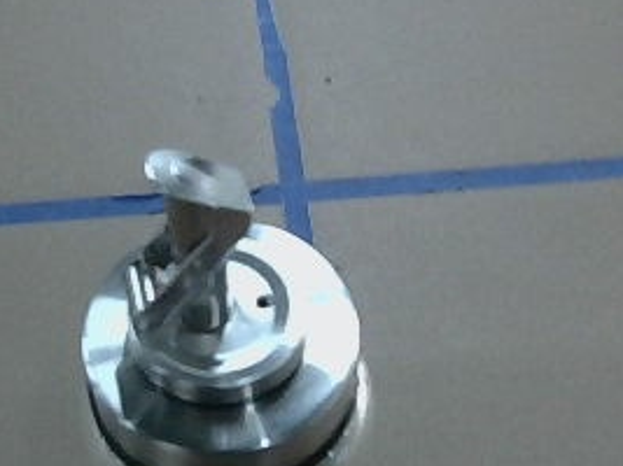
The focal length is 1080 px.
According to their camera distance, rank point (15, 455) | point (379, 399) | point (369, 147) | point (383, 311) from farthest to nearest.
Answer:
point (369, 147) → point (383, 311) → point (379, 399) → point (15, 455)

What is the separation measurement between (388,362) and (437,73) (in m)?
0.161

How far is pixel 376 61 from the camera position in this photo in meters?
0.484

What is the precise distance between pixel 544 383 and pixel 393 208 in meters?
0.093

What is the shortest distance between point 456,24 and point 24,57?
7.69 inches

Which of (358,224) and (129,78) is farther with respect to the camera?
(129,78)

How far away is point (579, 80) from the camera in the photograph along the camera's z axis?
19.04 inches

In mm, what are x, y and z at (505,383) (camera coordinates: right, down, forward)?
(66, 51, 369)

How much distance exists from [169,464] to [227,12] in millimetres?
341

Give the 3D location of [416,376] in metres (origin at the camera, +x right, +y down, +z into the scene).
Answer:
(0.036, 0.049, 0.368)

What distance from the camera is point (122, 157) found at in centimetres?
43.2

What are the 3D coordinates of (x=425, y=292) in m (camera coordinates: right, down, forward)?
(0.041, 0.022, 0.394)

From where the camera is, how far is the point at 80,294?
1.252 feet

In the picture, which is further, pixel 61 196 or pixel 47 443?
pixel 61 196

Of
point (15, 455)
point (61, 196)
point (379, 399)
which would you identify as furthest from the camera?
point (61, 196)

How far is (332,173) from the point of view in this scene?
1.422 ft

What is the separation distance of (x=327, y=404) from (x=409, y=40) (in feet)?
1.067

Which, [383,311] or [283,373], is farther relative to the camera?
[383,311]

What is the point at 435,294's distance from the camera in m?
0.394

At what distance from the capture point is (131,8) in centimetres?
50.0

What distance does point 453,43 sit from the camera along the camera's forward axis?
1.629ft

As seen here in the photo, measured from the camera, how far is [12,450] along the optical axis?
336 mm

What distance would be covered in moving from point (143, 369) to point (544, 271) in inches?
9.55
